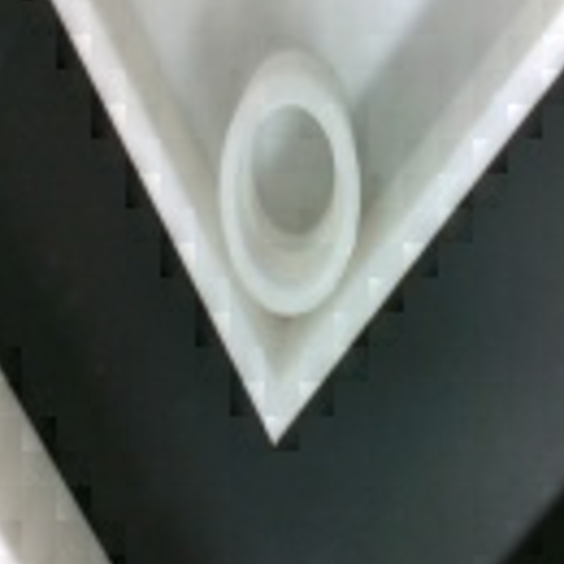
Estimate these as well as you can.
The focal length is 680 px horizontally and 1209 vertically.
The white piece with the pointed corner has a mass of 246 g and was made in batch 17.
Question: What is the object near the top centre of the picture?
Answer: A white oval ring or short tube

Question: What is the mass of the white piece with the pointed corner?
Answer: 246 g

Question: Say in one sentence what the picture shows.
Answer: A blurry close-up shows a white oval ring sitting inside the pointed corner of a white tray-like piece, against a dark surface.

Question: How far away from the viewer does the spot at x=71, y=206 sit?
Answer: ~189 mm

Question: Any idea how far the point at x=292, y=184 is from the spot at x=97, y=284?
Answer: ~56 mm

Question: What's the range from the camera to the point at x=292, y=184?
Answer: ~185 mm

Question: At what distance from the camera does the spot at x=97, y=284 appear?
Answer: ~193 mm

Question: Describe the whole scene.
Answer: A white, raised-edged piece comes down from the top to a point, with a hollow white oval ring inside its corner. The background is a plain dark grey surface, and part of another pale object shows at the lower left. The image is blurry and has blocky compression marks.

